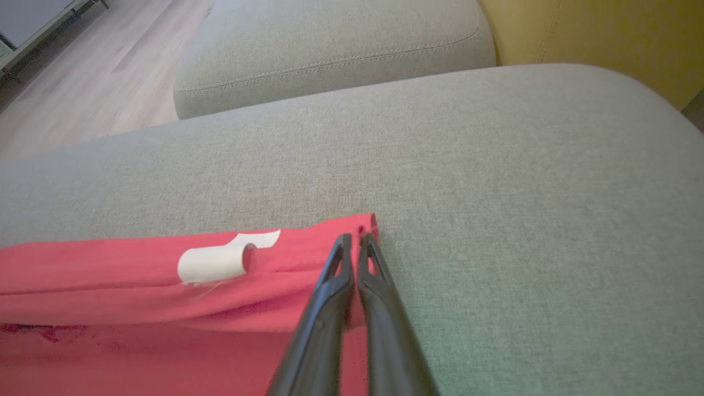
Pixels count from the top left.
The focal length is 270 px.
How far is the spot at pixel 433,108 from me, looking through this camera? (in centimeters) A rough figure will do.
Around 26 cm.

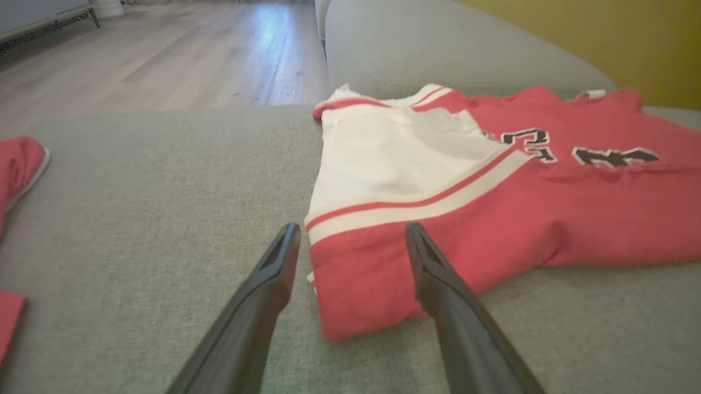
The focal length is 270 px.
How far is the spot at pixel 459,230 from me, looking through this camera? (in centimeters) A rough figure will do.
Around 14 cm.

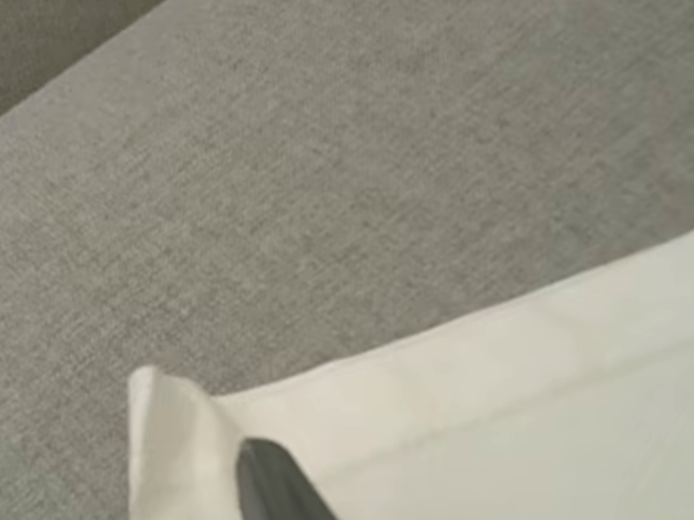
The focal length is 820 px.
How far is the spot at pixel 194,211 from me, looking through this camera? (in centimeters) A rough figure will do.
Around 16 cm.

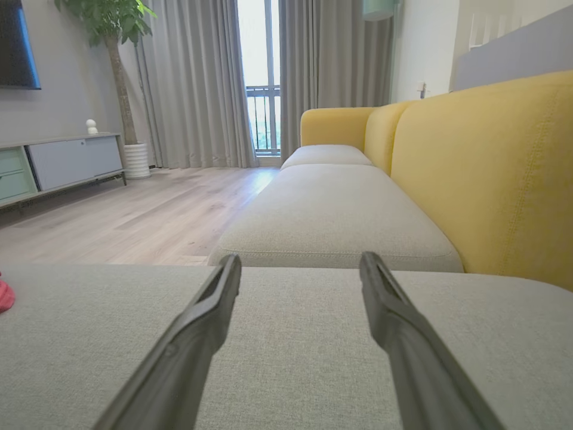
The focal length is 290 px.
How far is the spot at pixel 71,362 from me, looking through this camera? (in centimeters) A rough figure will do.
Around 27 cm.

